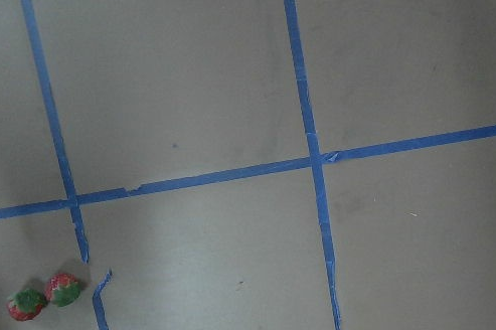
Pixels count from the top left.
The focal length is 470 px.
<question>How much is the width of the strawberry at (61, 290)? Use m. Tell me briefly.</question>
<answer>Probably around 0.030 m.</answer>
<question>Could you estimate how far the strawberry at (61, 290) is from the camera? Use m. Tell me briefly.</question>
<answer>I'd say 0.445 m.</answer>
